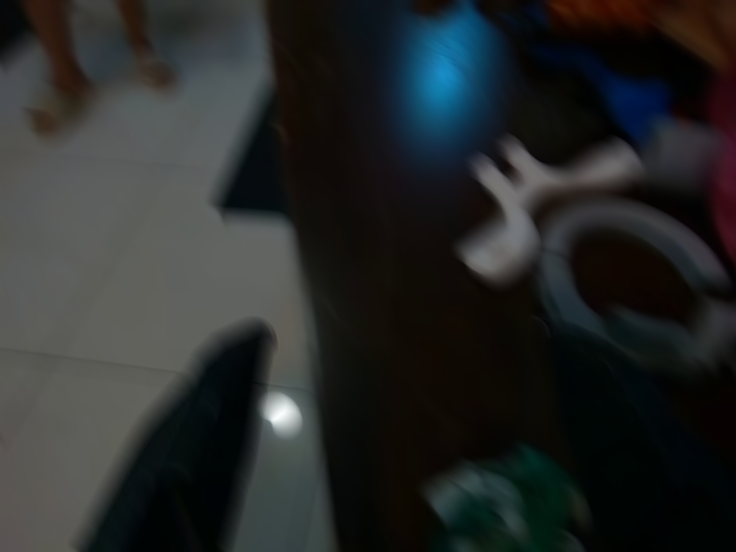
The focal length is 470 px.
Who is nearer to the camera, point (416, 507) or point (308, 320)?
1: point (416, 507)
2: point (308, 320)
1: point (416, 507)
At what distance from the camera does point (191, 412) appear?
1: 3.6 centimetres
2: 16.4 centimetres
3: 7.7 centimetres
3: 7.7 centimetres
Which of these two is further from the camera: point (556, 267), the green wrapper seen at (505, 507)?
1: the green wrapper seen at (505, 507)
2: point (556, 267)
2: point (556, 267)
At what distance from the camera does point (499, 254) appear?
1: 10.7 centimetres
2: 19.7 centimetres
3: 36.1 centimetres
2: 19.7 centimetres
